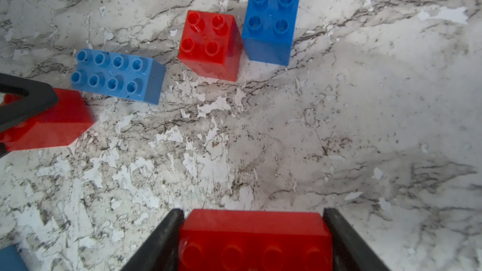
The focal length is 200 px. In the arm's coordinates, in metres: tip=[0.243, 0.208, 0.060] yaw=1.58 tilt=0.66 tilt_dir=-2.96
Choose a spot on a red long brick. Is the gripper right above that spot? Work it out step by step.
Red long brick: pixel (255, 244)
Where the gripper would land: (249, 223)
Offset right in the picture ≈ 0.005 m
Offset up in the picture ≈ 0.004 m
Picture right, in the arm's axes = (cos(yaw), sin(yaw)) = (cos(1.58), sin(1.58)) = (-0.009, 1.000)
Picture up, in the arm's axes = (-sin(yaw), cos(yaw)) = (-1.000, -0.009)
Move = offset right × picture right + offset up × picture up = 0.005 × (-0.009, 1.000) + 0.004 × (-1.000, -0.009) = (-0.004, 0.005) m
Goal = tip + move = (0.243, 0.208) + (-0.004, 0.005) = (0.239, 0.213) m
Length of the move = √((-0.004)² + 0.005²) = 0.006 m
Lined up (within 0.02 m)? 0.006 < 0.02, so yes
